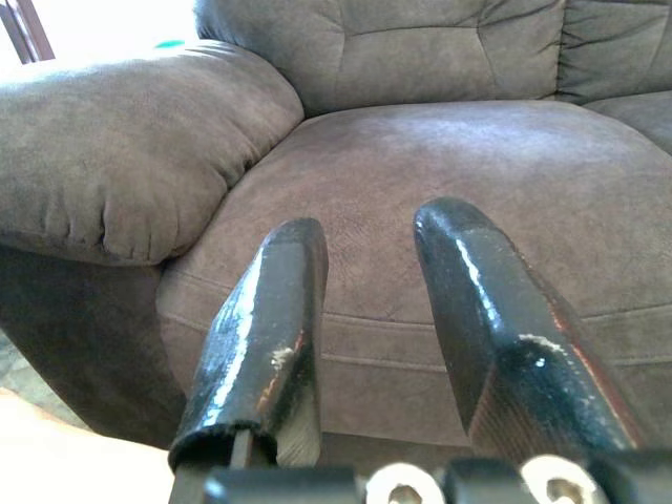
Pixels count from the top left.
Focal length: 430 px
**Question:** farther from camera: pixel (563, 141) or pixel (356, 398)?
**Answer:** Pixel (563, 141).

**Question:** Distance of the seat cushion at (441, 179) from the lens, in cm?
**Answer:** 40.6 cm.

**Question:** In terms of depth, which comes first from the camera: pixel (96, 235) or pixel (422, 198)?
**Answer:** Pixel (96, 235).

